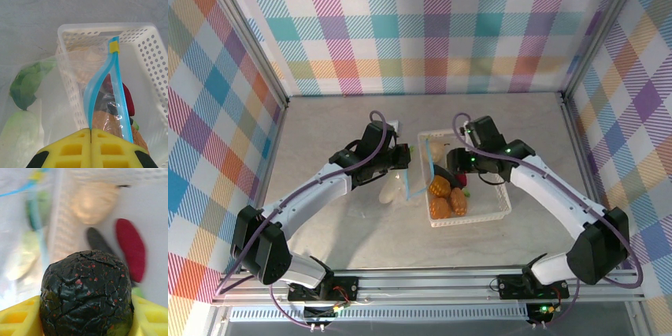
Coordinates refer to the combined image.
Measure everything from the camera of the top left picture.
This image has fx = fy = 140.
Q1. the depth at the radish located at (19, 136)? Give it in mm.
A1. 235

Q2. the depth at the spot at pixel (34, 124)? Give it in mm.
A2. 250

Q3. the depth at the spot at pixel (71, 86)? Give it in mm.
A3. 242

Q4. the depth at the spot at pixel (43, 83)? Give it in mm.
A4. 273

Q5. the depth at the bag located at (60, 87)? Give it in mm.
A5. 282

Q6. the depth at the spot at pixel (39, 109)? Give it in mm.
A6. 259

